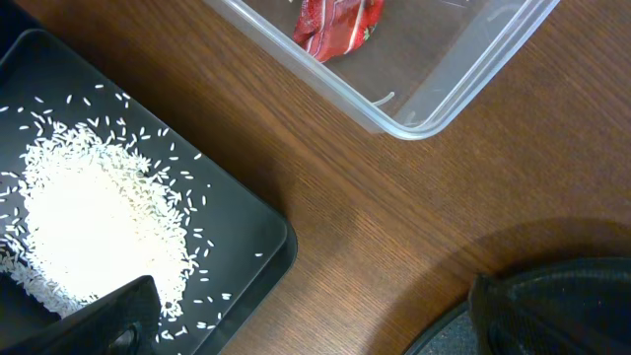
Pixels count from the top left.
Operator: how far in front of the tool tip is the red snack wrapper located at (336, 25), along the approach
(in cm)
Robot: 16.9
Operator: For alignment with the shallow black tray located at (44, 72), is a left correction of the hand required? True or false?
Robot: true
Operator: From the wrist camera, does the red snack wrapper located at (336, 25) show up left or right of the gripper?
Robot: right
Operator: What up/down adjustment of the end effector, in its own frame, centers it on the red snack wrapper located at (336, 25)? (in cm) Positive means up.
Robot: 7.0
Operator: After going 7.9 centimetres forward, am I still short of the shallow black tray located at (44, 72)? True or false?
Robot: true
